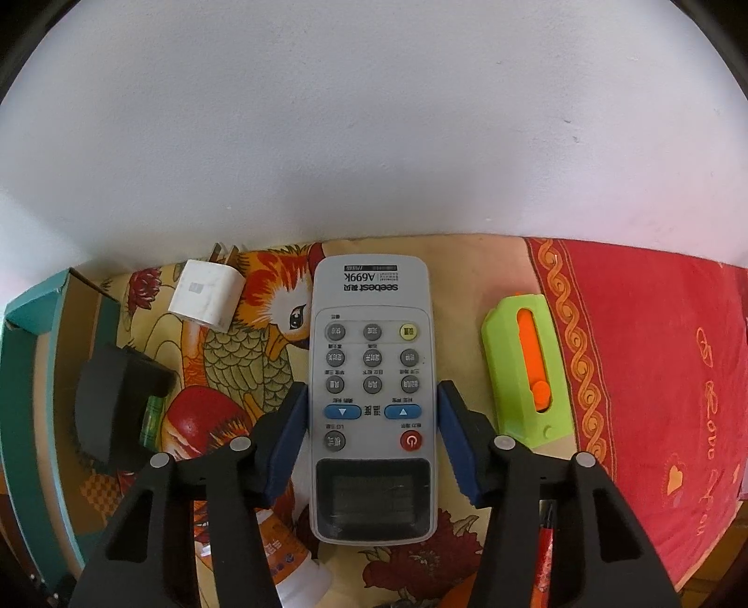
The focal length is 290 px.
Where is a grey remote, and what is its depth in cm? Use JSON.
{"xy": [372, 374], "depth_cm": 10.9}
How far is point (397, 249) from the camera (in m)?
0.135
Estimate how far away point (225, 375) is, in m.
0.114
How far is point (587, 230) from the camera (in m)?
0.131
